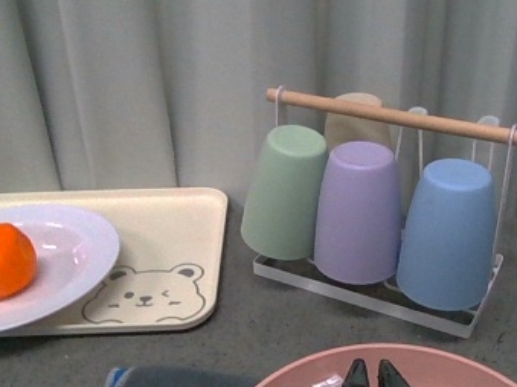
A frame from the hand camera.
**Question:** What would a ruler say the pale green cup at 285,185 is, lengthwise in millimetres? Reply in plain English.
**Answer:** 123 millimeters, roughly.

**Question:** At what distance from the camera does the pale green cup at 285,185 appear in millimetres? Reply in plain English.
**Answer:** That's 527 millimeters.

